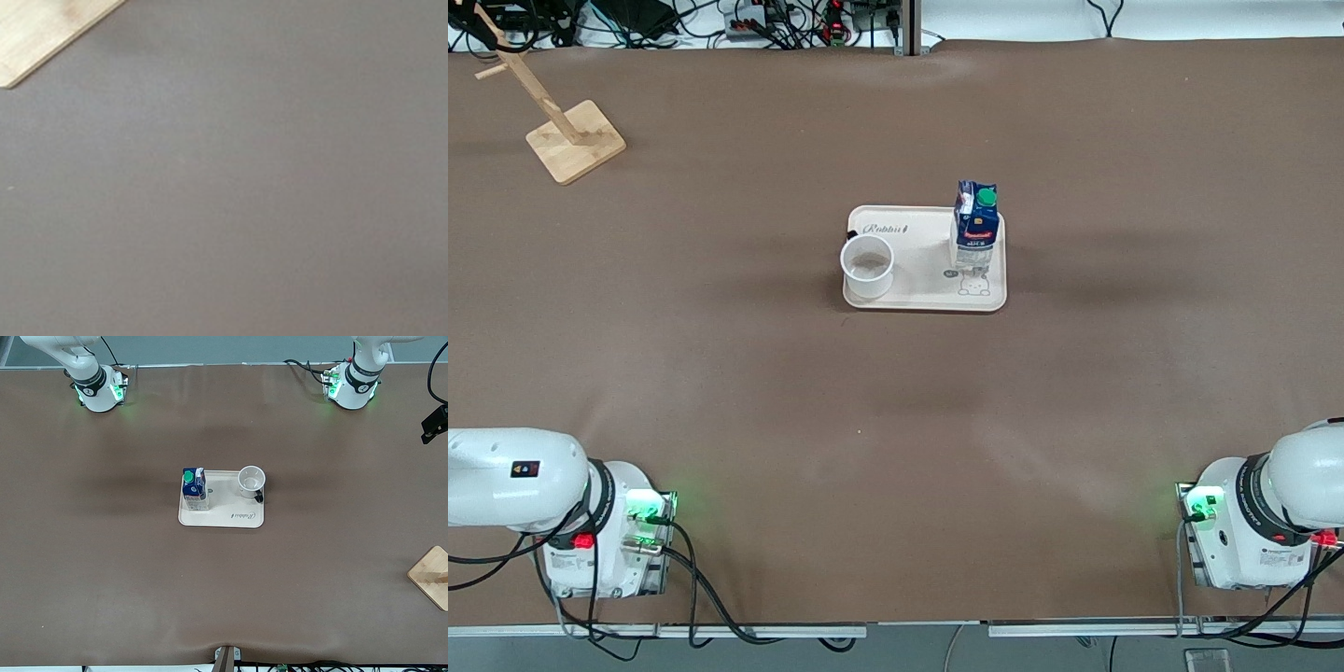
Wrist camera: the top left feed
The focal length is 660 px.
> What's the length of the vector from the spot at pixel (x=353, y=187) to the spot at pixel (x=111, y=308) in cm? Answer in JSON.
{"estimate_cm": 25.8}
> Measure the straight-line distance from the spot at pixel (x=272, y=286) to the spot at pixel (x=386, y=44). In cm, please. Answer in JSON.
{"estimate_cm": 24.4}
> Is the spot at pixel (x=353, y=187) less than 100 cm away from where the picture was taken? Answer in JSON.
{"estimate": true}
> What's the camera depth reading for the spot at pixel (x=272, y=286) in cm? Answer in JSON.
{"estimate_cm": 61.6}
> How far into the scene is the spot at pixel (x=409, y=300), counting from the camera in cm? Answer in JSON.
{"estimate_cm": 60.4}
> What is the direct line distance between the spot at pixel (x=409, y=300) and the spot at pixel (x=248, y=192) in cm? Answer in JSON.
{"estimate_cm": 18.4}
